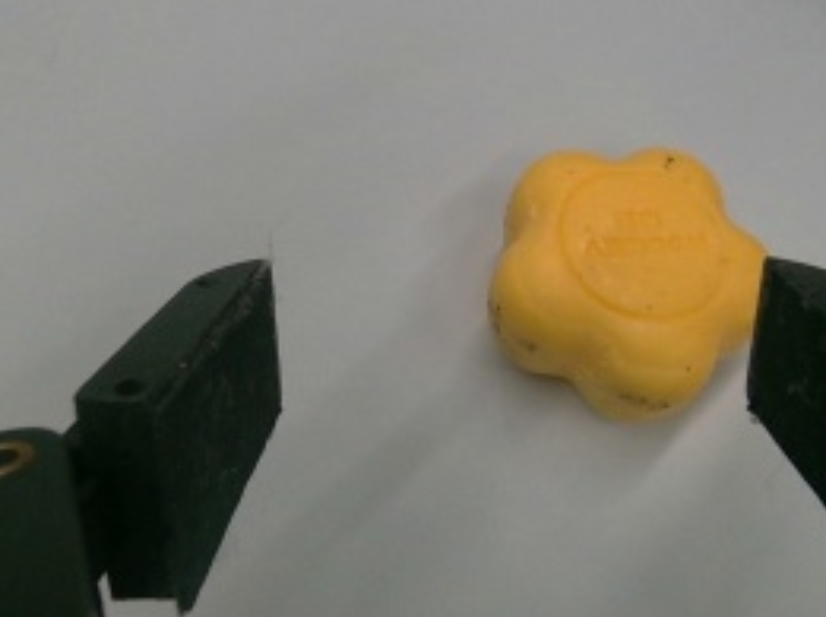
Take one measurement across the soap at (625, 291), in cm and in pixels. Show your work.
True size ≈ 6.4 cm
Edge pixels: (598, 411), (658, 148)
Apparent size = √((658 - 598)² + (411 - 148)²) = 270 px
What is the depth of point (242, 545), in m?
0.15
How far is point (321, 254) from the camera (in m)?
0.18
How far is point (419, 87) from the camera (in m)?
0.21
